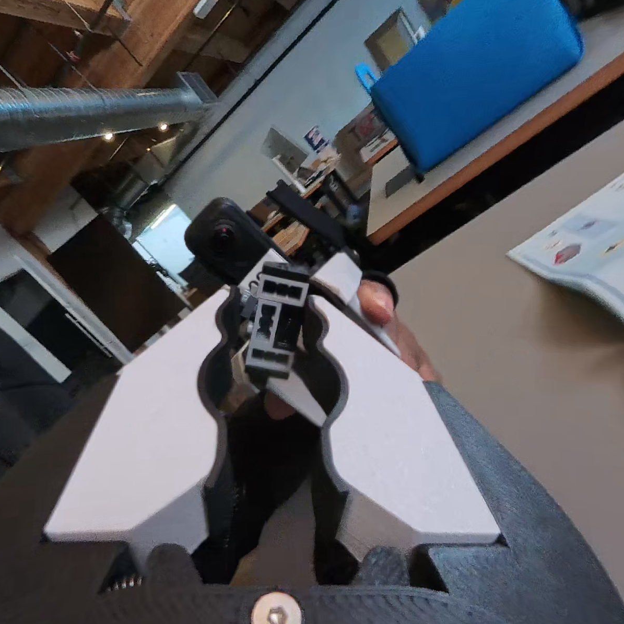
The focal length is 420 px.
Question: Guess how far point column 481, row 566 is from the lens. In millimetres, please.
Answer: 61 millimetres

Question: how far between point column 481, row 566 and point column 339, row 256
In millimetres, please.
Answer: 161 millimetres

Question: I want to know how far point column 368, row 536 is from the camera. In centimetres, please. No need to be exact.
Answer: 7 centimetres

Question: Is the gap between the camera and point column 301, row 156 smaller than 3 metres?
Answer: Nope

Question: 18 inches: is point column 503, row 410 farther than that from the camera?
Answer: Nope

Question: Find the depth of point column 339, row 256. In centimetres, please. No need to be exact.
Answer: 21 centimetres

